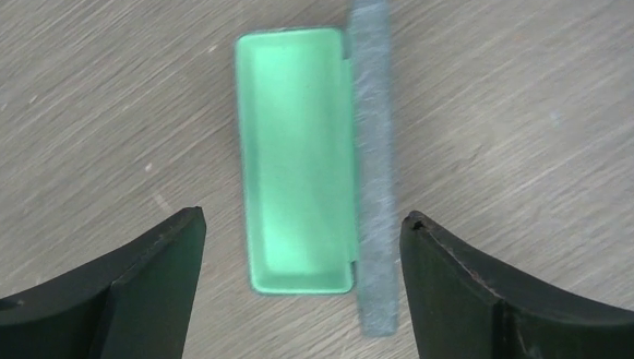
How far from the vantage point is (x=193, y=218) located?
143mm

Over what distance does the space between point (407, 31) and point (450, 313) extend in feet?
0.724

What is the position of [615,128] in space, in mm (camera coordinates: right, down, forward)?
(179, -31, 283)

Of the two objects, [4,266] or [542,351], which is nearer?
[542,351]

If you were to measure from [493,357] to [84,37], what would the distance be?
31.0cm

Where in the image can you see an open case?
(298,169)

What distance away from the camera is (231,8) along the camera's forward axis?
11.44 inches

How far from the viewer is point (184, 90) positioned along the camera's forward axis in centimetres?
29.8

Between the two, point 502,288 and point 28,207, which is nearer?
point 502,288

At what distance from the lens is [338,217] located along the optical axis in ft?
0.975

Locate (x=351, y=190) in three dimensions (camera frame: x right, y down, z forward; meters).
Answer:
(0.021, 0.006, 0.291)

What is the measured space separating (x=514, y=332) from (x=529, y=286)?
2.2 centimetres

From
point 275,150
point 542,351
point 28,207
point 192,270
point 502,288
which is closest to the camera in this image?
point 542,351

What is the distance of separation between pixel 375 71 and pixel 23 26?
0.233 metres

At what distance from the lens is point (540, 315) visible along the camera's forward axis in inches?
2.68

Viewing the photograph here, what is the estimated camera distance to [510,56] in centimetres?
28.3

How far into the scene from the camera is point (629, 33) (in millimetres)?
277

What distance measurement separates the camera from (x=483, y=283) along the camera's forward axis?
0.089 m
